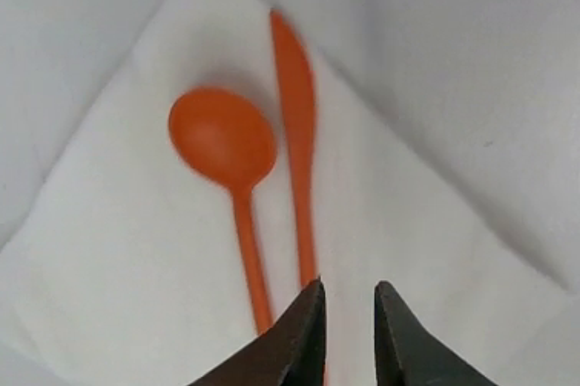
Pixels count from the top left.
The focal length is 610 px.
In the photo, is the napkin seen at (115, 287) further right or further left than the spoon seen at (221, 134)?
A: left
B: right
A
Which sideways direction, as seen in the image, moves the gripper toward the orange knife seen at (296, 88)?
A: right
B: left
B
Using the napkin seen at (115, 287) as the anchor, which vertical direction in the image is the spoon seen at (221, 134)? Choose up or down.
A: up
B: down
A
